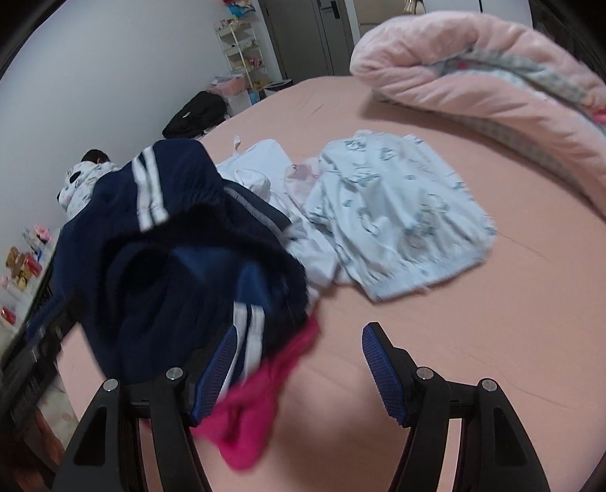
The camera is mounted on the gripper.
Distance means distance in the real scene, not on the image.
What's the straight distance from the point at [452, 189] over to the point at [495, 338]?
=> Looks like 213 millimeters.
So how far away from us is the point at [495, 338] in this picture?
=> It's about 189 millimeters away.
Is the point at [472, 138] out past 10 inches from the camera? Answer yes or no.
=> yes
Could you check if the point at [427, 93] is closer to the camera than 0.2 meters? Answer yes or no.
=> no
